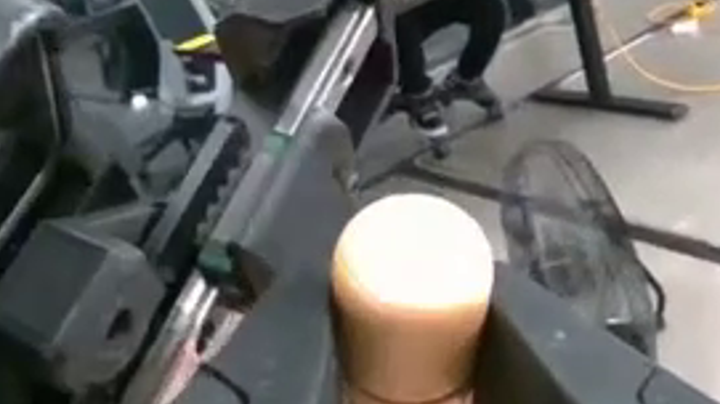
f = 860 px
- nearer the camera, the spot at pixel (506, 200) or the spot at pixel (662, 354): the spot at pixel (506, 200)
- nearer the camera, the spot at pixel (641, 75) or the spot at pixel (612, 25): the spot at pixel (641, 75)
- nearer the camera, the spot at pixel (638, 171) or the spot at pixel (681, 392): the spot at pixel (681, 392)
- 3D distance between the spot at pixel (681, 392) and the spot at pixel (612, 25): 4.53 metres
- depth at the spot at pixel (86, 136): 0.14 metres
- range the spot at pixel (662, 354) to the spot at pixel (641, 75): 1.90 metres
